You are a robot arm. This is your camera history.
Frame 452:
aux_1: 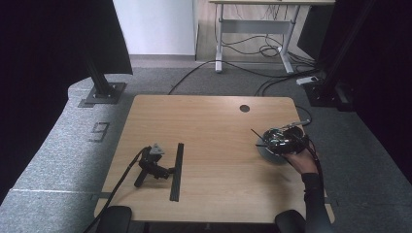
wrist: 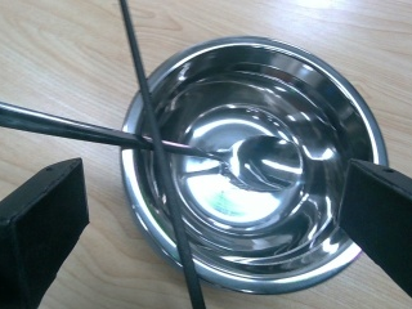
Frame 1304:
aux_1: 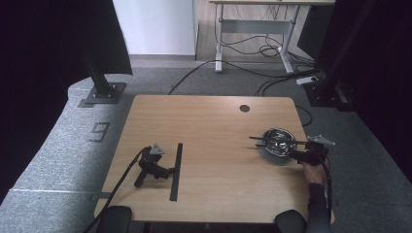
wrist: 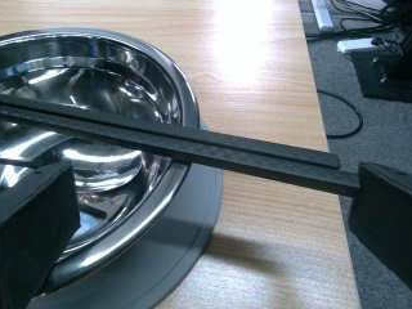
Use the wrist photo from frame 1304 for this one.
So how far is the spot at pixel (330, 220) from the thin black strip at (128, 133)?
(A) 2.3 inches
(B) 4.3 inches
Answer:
B
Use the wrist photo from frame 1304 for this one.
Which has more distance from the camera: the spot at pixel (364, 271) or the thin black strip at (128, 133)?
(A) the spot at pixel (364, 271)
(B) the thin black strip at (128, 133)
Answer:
A
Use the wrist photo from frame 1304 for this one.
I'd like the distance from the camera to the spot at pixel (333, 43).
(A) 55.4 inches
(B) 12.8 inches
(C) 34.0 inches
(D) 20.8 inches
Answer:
A
